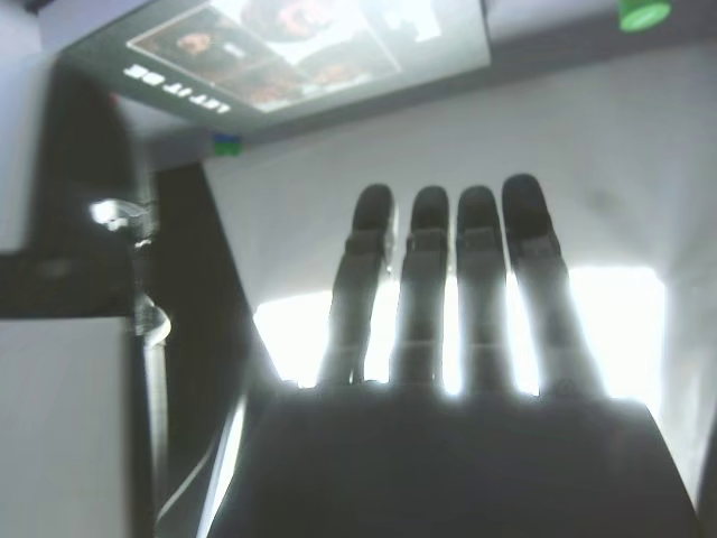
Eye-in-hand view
What's the length of the vector from the spot at <672, 372> to the spot at <688, 214>, in millimeters? Format: JSON
=> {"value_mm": 176}
Does the gap between the lens and the spot at <648, 100> exceed 850 mm? Format: JSON
=> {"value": false}
Can you tell how far the spot at <688, 214> is from the camera, in millimeters? Format: JSON
=> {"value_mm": 348}
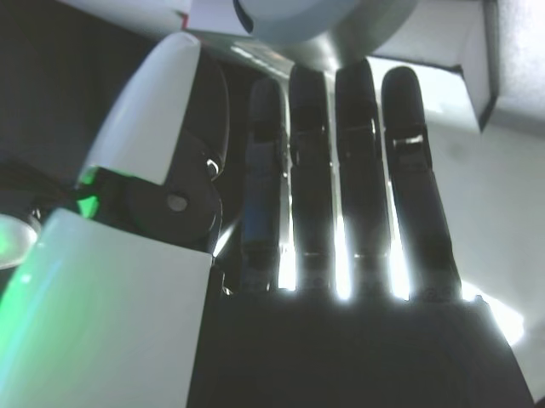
What's the length of the vector from the spot at <486, 274> to the spot at <513, 149>, in millimeters? Format: JSON
=> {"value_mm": 170}
Does the gap between the lens and the spot at <513, 149> exceed 800 mm? Format: JSON
=> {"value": false}
Can you tell how far the spot at <528, 159> is from the camera, in millimeters? Format: JSON
=> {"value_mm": 317}
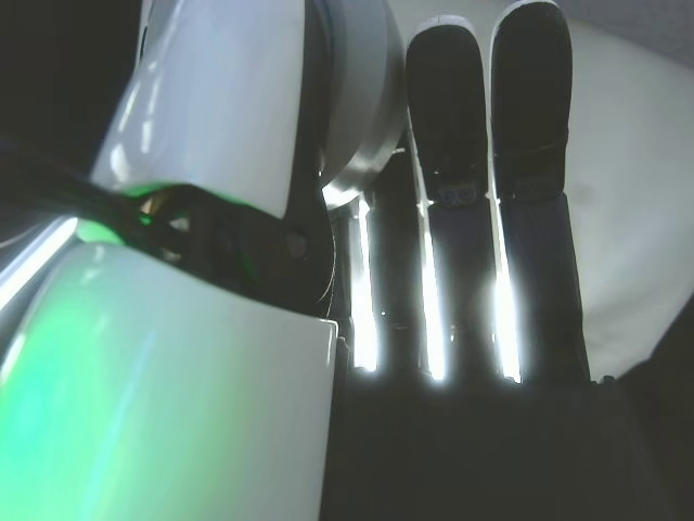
What's the length of the vector from the spot at <663, 90> to the spot at <678, 272>, in millimeters? Format: JSON
=> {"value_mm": 151}
Does the gap between the lens and the spot at <678, 272> exceed 120 mm? Format: JSON
=> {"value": true}
Can you tell how far the spot at <640, 47> is from the camera, in millimeters? Format: JSON
=> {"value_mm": 259}
